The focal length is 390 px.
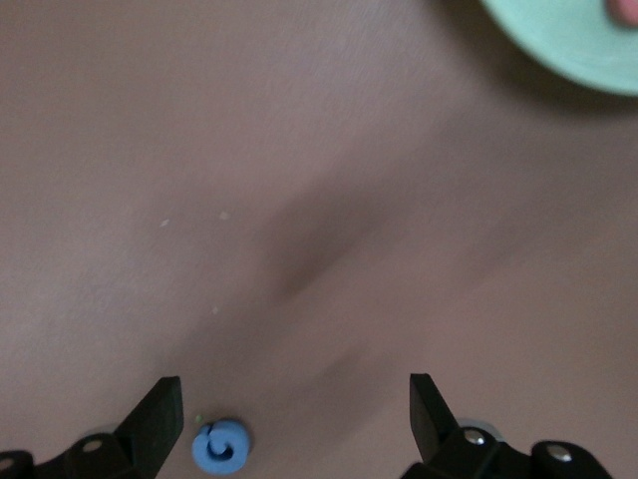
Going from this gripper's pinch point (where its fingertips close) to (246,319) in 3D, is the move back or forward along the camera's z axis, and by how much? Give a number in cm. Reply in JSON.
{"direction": "forward", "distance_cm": 4.8}

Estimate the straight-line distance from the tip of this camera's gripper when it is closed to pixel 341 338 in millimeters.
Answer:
57

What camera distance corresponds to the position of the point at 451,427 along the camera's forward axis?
11.2 cm

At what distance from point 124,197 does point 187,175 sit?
0.115 ft

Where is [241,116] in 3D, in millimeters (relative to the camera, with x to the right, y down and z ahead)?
(-39, -61, 188)

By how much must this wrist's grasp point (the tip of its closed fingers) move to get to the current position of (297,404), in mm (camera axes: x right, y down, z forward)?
(-3, 36, 62)

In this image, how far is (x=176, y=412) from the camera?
5.64 inches

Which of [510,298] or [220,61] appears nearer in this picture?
[220,61]

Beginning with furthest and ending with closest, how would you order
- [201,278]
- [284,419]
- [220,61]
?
[284,419]
[201,278]
[220,61]

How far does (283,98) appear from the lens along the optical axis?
18.7 centimetres

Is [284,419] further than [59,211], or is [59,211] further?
[284,419]

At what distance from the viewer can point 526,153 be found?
195mm

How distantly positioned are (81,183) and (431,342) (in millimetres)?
204

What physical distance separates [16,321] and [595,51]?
12.66 inches

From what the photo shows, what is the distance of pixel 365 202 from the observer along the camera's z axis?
199mm

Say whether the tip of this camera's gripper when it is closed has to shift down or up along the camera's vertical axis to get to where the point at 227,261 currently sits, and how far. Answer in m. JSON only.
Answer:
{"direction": "up", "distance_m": 0.049}

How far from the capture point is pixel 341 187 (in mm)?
197

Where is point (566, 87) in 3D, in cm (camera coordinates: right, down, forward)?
(12.0, -7.5, 18.7)

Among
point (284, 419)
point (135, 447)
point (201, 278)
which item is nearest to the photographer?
point (135, 447)

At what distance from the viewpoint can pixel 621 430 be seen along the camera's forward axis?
0.235m

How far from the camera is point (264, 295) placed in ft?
0.687

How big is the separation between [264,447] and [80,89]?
219 millimetres

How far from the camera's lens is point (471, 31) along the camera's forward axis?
0.180 meters

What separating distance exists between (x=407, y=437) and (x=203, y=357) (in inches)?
5.14

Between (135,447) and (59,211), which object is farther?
(59,211)

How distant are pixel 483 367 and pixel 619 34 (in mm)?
180

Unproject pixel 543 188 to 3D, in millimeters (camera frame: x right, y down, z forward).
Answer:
(116, -28, 199)
